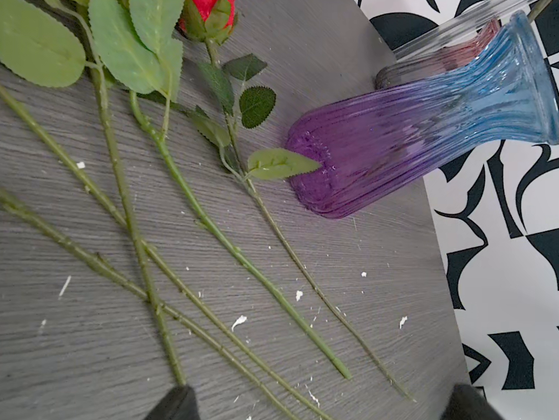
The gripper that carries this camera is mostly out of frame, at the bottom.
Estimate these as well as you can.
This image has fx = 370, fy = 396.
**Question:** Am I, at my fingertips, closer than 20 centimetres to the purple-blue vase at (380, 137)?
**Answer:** No.

